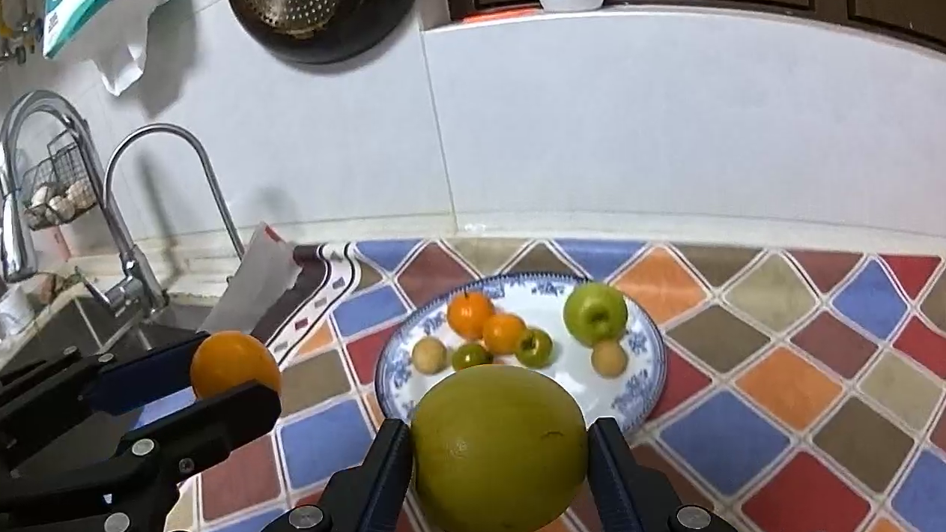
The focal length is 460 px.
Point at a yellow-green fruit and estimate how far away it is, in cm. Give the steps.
Pixel: (498, 432)
Opposite edges: (415, 457), (586, 445)
Span in pixels = √((586 − 415)² + (457 − 445)²) = 171 px
Physical span ≈ 4.2 cm
Distance = focal length × physical span ÷ span in pixels = 460 × 4.2 ÷ 171 = 11.3 cm
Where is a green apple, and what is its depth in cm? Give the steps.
Pixel: (594, 311)
Opposite edges: (564, 320), (626, 304)
Span in pixels = √((626 − 564)² + (320 − 304)²) = 64 px
Physical span ≈ 4.8 cm
Distance = focal length × physical span ÷ span in pixels = 460 × 4.8 ÷ 64 = 34.5 cm
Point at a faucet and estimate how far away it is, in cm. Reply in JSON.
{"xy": [144, 294], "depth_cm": 54.3}
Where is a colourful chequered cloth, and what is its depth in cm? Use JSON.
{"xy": [831, 396], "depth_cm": 27.2}
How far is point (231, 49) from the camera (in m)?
0.397
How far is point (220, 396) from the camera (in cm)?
11.4
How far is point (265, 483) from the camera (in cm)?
28.1
